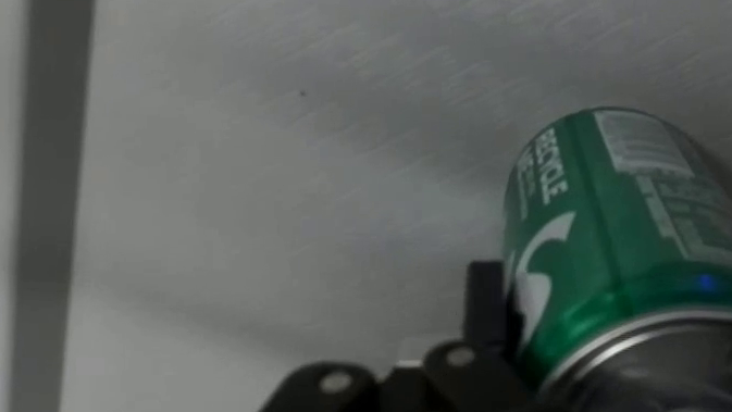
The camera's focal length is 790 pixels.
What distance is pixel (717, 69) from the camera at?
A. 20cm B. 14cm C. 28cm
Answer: A
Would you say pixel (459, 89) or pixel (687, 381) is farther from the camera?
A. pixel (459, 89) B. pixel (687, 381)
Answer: A
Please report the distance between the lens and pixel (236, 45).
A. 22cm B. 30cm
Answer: A
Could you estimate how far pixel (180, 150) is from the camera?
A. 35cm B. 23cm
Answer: B
